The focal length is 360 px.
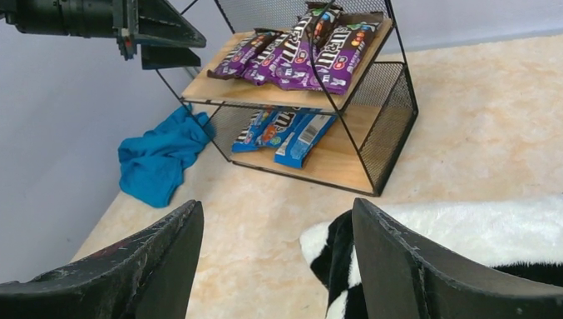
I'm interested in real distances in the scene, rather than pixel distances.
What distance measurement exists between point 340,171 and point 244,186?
177mm

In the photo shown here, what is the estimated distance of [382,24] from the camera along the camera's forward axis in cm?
42.3

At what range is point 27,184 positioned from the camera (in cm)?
68.3

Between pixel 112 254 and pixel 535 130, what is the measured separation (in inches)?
19.91

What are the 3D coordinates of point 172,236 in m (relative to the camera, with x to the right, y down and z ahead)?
(-0.032, 0.023, 0.106)

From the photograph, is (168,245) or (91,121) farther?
(91,121)

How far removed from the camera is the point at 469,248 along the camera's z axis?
0.743ft

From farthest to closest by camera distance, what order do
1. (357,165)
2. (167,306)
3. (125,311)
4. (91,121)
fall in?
(91,121)
(357,165)
(167,306)
(125,311)

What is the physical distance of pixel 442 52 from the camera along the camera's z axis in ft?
1.97

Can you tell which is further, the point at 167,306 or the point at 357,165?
the point at 357,165

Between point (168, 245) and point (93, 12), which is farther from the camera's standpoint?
point (93, 12)

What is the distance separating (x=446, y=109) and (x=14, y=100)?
744 mm

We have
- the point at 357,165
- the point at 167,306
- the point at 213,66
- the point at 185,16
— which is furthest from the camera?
the point at 185,16

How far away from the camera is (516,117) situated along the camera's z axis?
18.22 inches

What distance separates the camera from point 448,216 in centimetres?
26.1

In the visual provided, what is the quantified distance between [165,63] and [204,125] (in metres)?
0.26

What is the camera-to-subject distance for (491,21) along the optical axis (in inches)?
22.58

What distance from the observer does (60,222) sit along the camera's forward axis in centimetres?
73.3

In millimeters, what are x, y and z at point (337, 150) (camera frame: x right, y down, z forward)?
(85, -14, 548)

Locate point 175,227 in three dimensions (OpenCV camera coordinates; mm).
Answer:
(-32, 21, 110)

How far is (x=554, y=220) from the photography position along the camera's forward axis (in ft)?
0.72

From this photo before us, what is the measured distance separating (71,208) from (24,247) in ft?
0.35

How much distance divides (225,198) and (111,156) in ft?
1.16
